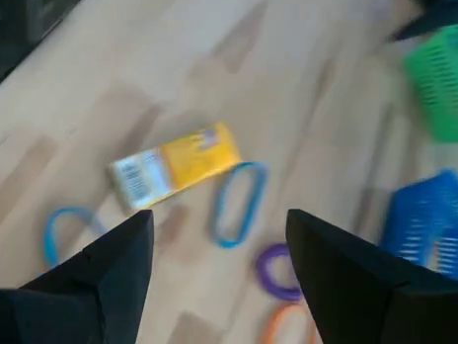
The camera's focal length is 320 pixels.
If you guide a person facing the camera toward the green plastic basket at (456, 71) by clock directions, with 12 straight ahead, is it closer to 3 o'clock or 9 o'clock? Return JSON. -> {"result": "9 o'clock"}
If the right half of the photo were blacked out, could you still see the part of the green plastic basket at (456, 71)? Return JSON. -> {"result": "no"}
